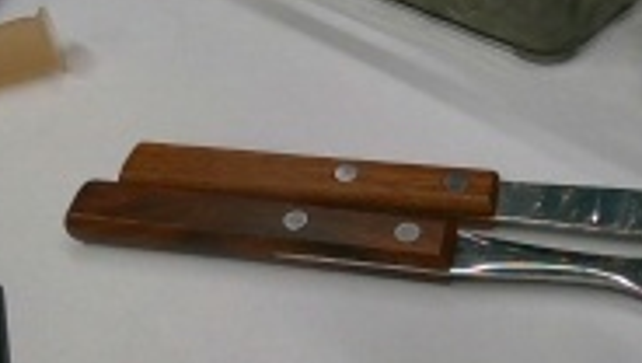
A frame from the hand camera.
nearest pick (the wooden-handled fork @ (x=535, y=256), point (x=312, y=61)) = The wooden-handled fork @ (x=535, y=256).
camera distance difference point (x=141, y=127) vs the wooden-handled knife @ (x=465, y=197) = 0.05 meters.
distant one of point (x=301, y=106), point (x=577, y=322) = Point (x=301, y=106).
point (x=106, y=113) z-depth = 0.24 meters.
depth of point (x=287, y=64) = 0.24 meters.
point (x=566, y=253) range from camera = 0.17 meters.
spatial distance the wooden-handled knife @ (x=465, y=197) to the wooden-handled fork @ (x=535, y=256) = 0.02 meters.
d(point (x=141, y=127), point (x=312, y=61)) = 0.06 meters.
